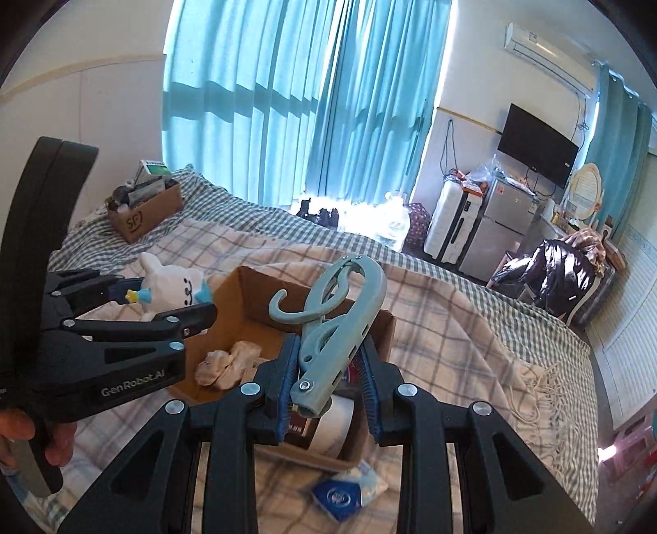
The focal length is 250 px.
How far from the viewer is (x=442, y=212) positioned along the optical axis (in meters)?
1.627

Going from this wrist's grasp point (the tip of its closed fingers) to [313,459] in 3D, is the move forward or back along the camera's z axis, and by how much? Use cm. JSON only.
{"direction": "forward", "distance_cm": 4.9}

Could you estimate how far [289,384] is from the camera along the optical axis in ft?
0.274

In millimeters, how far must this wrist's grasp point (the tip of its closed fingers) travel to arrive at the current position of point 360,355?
29

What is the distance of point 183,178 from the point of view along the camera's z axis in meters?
0.705

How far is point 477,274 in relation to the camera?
1.764 m

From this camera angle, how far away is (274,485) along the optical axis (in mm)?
209

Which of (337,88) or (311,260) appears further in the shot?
(337,88)

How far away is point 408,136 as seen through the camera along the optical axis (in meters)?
1.852

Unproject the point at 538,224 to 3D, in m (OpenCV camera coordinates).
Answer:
(1.699, -0.417, 1.488)

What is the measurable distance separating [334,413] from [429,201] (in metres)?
2.110

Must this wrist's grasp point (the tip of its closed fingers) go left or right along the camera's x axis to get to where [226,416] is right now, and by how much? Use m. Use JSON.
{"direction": "left", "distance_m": 0.031}

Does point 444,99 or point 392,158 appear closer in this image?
point 444,99

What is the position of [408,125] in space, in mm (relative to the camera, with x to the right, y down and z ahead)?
(676, -1275, 1795)

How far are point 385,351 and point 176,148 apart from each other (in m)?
1.080

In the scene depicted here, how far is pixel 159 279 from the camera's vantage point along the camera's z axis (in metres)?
0.138

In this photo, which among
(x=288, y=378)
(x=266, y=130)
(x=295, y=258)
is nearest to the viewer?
(x=288, y=378)

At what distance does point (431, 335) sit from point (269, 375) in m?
0.363

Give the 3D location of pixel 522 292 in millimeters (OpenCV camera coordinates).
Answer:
(1027, 87, 1052)

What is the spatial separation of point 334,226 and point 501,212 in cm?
129.8

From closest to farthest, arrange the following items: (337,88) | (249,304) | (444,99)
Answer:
(249,304) → (444,99) → (337,88)

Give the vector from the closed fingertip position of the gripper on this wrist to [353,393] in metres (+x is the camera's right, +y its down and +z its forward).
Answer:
(0.027, 0.096, 0.135)

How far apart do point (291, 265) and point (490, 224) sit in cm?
166.9

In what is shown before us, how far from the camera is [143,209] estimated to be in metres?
0.509

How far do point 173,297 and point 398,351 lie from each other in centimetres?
32.7

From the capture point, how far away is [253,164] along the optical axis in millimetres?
1392

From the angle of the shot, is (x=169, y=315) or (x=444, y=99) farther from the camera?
(x=444, y=99)
